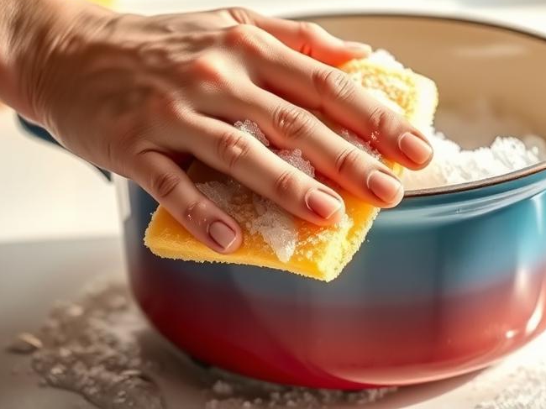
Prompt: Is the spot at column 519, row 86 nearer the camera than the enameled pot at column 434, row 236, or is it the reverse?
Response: the enameled pot at column 434, row 236

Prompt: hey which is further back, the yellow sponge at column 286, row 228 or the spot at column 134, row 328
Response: the spot at column 134, row 328

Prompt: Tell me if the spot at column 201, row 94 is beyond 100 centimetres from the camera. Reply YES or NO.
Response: NO

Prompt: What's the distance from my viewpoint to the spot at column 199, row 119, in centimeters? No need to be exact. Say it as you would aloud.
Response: seventy centimetres

